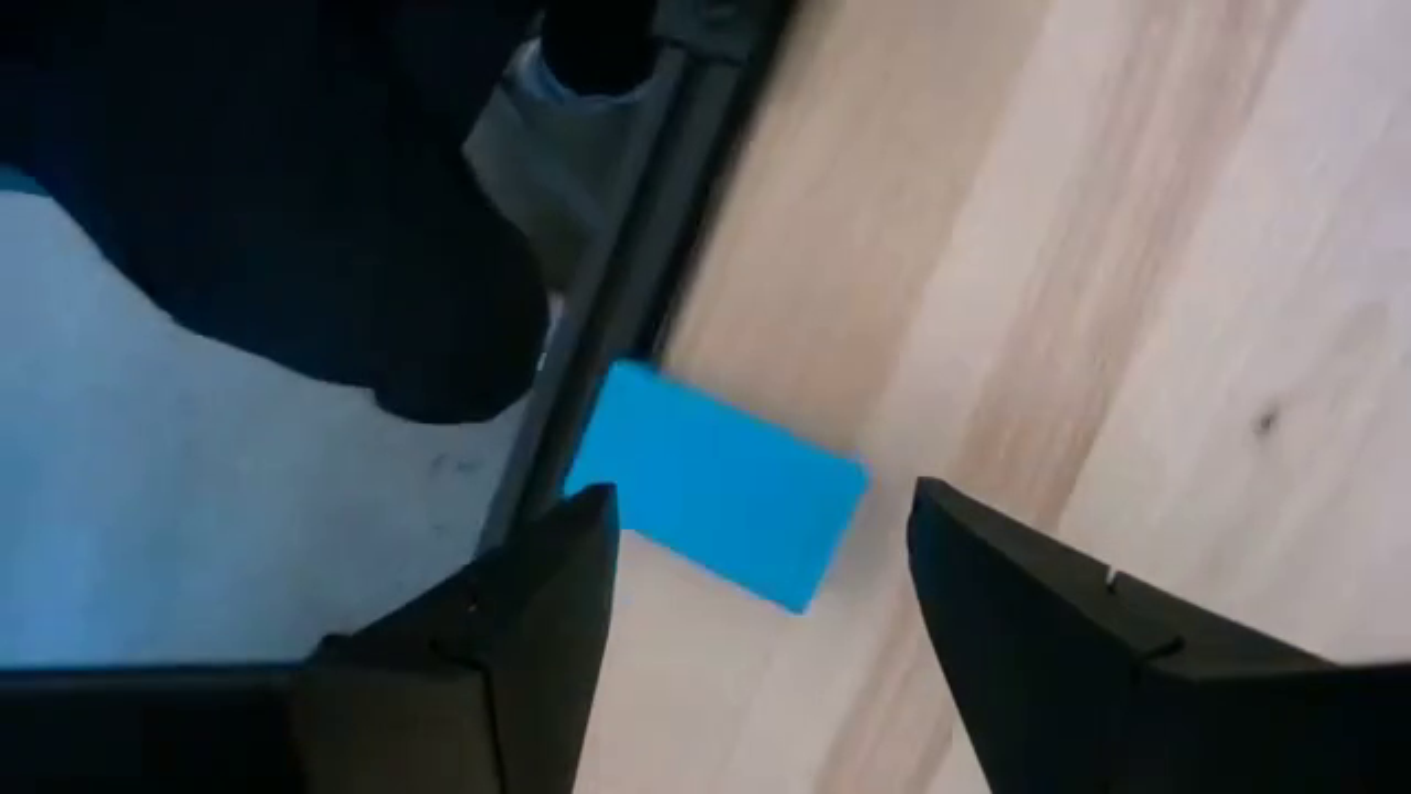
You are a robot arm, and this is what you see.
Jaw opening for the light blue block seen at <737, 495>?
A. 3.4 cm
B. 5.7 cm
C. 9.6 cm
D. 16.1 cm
A
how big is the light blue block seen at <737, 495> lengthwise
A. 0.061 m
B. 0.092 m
A
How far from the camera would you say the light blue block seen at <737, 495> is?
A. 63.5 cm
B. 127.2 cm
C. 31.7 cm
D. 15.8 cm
D
